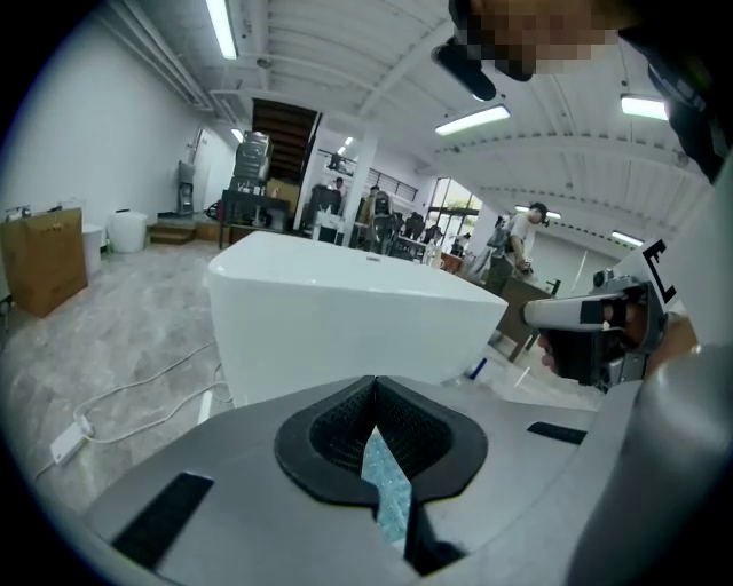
[INFO] point [406, 287] to the white bathtub at [344, 321] dist: 222 millimeters
[INFO] nearer item, point [406, 287] vs point [506, 323]: point [406, 287]
[INFO] distance from camera to point [391, 299]: 495 millimeters
[INFO] straight-line distance point [391, 299] to point [506, 323]: 1678 millimeters
[INFO] point [511, 293] / point [456, 322] distance: 1282 millimeters
[INFO] closest to lens, the white bathtub at [344, 321] or point [456, 322]: the white bathtub at [344, 321]
[INFO] which nearer point [322, 214] or point [511, 293]: point [511, 293]
